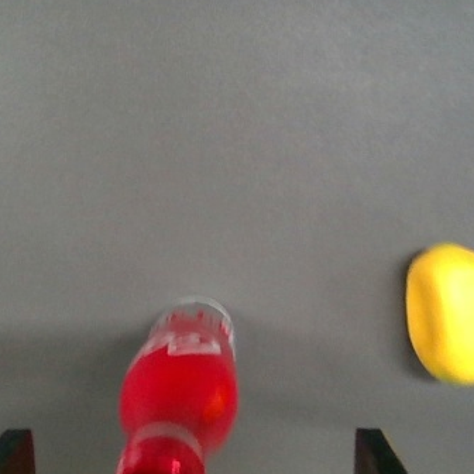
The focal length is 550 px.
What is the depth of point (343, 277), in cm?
34.5
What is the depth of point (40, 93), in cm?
33.3
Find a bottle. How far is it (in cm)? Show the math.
Location: (179, 390)
Edge pixels: (120, 413), (231, 422)
Span in the image = sqrt((231 - 120)**2 + (422 - 413)**2) = 111 px
Real span ~ 4.4 cm
Distance from the camera = focal length * real span / span in the image = 550 * 4.4 / 111 = 21.8 cm
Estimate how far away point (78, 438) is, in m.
0.353
